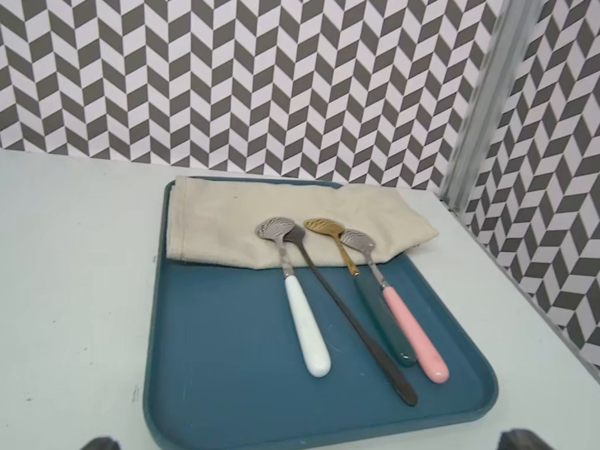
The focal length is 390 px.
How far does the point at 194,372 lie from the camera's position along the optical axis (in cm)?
23.5

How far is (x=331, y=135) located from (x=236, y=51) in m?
0.165

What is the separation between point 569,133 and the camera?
1.447ft

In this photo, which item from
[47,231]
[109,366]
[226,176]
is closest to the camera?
[109,366]

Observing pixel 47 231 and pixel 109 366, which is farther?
pixel 47 231

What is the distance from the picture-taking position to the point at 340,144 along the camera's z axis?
55.6 centimetres

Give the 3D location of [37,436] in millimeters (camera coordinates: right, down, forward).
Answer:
(-133, 99, 188)

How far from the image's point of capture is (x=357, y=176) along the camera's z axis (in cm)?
58.2

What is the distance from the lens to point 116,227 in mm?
342

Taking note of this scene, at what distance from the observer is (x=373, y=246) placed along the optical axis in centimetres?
38.6

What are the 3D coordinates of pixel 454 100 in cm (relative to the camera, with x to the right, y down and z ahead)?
(21.1, -16.1, 55.4)

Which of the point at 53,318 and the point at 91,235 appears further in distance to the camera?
the point at 91,235

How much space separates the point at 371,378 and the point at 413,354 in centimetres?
3.6

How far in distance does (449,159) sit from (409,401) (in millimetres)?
421

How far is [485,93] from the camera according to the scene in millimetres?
542

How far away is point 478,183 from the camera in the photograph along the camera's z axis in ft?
1.892

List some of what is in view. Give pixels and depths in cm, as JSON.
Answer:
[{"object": "blue tray", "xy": [242, 373], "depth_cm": 24.3}]

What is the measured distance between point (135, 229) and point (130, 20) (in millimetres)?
248
